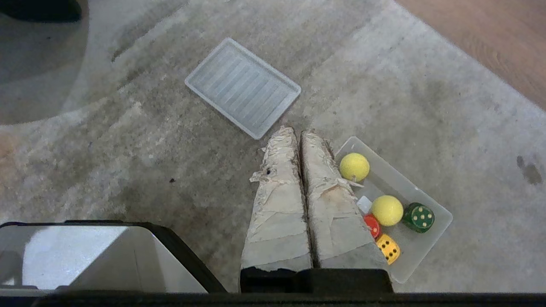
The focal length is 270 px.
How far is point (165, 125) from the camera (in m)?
0.705
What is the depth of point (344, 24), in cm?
75.4
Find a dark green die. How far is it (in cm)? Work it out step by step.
Position in the image: (418, 218)
Edges: (412, 229), (424, 205)
Size in pixels = √((424 − 412)² + (229 − 205)²) = 27 px
Actual size ≈ 5.5 cm
Depth = focal length × actual size / size in pixels = 270 × 5.5 / 27 = 55.0 cm
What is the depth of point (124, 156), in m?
0.689
